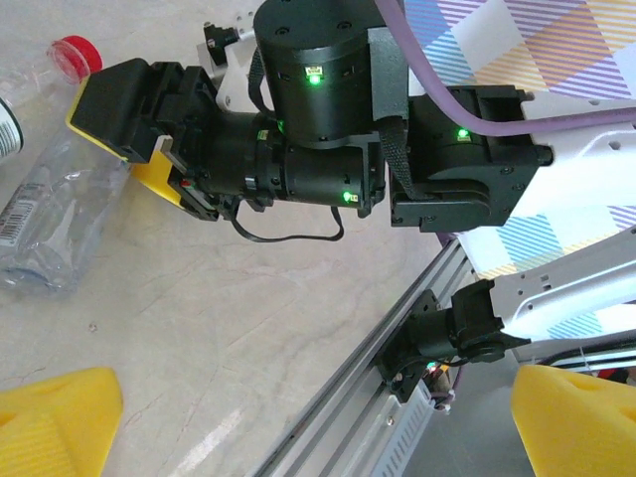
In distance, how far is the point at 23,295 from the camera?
25.2 cm

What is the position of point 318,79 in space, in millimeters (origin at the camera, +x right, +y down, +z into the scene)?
(3, -70, 170)

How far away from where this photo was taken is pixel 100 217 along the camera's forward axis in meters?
0.29

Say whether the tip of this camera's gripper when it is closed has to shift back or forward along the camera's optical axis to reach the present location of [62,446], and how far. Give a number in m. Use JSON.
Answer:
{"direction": "back", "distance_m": 0.020}

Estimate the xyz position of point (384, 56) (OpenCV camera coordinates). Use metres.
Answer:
(0.031, -0.080, 0.168)

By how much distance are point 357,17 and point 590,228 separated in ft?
2.23

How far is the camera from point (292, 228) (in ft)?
1.50

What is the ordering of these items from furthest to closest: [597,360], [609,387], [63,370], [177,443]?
[597,360] → [177,443] → [63,370] → [609,387]

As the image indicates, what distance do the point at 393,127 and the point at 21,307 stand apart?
0.26m

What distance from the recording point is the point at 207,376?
1.054 ft

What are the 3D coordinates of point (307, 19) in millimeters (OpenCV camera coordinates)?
(-2, -96, 170)

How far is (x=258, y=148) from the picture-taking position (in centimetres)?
23.3

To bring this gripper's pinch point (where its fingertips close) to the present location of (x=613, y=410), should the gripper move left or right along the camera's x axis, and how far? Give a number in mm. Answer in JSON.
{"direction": "right", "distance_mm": 51}

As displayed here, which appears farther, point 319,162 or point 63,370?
point 63,370

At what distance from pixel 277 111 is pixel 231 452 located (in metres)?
0.27

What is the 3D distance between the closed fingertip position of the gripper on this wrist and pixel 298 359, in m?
0.32

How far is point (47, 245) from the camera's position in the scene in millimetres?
230

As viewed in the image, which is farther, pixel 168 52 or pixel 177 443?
pixel 168 52

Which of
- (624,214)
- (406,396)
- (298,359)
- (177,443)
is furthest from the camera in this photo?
(624,214)

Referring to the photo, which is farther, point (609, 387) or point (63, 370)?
point (63, 370)

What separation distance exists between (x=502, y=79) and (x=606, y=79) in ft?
0.48

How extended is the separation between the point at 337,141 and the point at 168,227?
204 millimetres

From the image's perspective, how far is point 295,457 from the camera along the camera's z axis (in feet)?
1.16

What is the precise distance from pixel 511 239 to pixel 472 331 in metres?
0.37

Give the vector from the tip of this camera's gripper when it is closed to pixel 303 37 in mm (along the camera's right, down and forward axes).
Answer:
(-4, -120, 70)

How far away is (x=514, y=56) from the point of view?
64.4cm

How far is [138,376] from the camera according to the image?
0.28m
